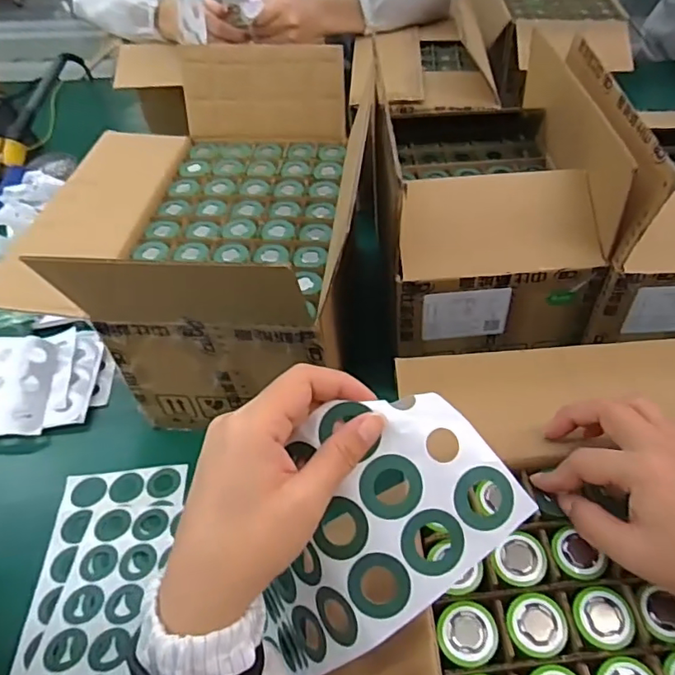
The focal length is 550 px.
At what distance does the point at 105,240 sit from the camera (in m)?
0.541

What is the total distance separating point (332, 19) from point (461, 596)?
73.7 cm

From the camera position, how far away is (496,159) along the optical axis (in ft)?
1.951

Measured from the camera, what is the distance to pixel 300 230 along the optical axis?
0.543 metres

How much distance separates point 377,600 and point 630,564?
0.136 m

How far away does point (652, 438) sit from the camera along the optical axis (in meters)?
0.301

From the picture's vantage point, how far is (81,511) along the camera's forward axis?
532 mm

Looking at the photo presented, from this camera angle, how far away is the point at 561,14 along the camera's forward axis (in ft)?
2.759

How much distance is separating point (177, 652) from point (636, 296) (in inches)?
17.35

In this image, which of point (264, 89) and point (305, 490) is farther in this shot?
point (264, 89)

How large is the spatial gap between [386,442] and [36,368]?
479 millimetres

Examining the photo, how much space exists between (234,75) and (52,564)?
518 mm

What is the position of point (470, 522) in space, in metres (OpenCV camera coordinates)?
(0.068, 0.094, 0.271)

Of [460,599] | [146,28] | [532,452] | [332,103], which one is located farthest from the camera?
[146,28]

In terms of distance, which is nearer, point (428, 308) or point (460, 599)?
point (460, 599)

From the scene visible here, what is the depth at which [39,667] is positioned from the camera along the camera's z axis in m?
0.443

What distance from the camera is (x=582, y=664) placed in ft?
0.883

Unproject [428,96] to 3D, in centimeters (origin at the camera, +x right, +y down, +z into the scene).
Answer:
(11.7, -29.7, 67.9)

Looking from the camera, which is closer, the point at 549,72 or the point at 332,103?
the point at 549,72

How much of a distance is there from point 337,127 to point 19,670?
1.905 feet

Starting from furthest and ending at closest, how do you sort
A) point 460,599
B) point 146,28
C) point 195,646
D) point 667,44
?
point 667,44 → point 146,28 → point 460,599 → point 195,646

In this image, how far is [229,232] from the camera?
0.547 meters

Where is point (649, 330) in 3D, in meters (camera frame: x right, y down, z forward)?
(0.299, -0.006, 0.494)
